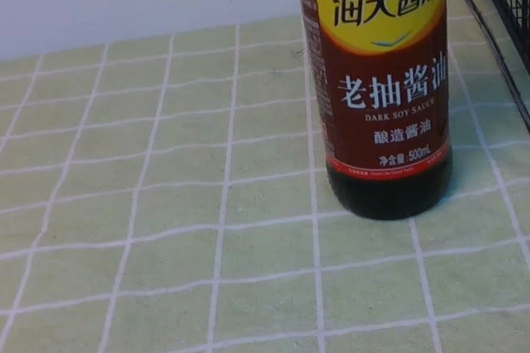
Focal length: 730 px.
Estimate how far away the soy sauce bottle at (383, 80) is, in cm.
32.7
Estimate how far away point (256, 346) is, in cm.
30.9
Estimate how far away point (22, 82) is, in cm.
51.3
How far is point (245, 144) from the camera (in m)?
0.428
